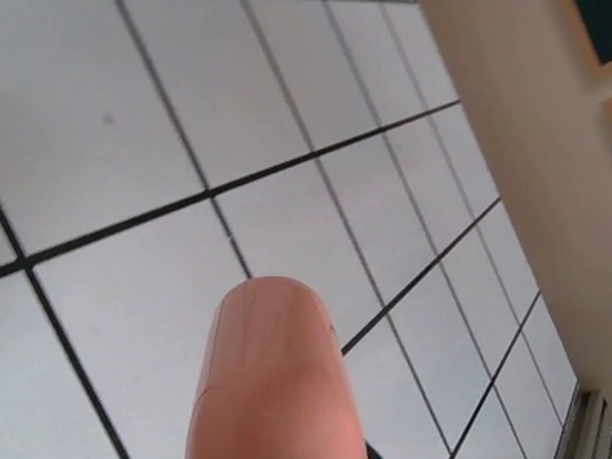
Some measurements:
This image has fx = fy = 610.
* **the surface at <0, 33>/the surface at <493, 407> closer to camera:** surface at <0, 33>
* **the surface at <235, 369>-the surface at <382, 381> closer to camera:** surface at <235, 369>
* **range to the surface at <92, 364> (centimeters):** 19.6
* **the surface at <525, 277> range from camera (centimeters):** 58.7
